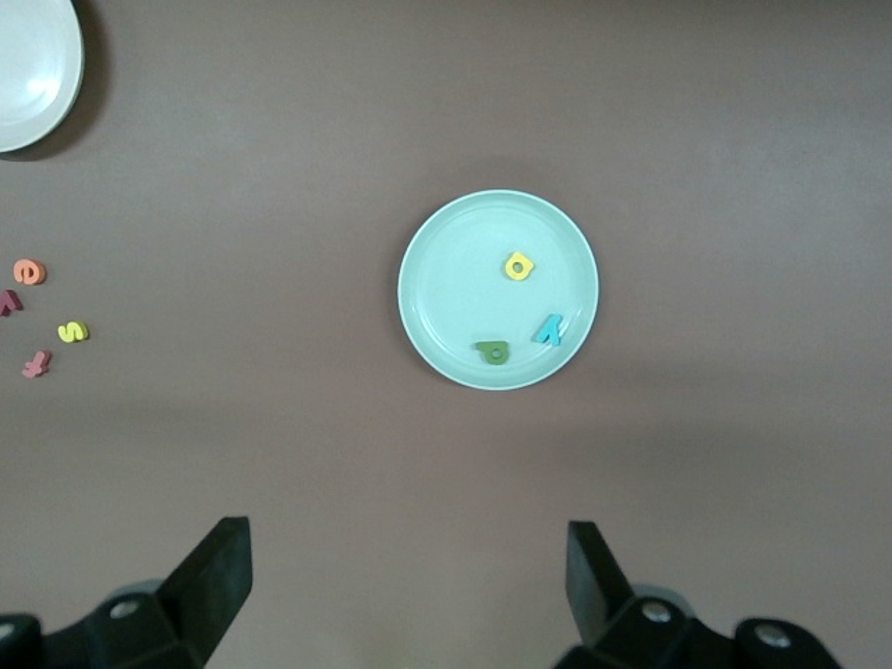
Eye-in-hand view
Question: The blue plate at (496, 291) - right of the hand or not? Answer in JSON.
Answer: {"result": true}

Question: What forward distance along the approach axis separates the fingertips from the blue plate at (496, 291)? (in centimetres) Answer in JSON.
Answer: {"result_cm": 39.9}

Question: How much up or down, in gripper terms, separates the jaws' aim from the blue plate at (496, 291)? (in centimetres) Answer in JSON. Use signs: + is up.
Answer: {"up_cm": 6.0}

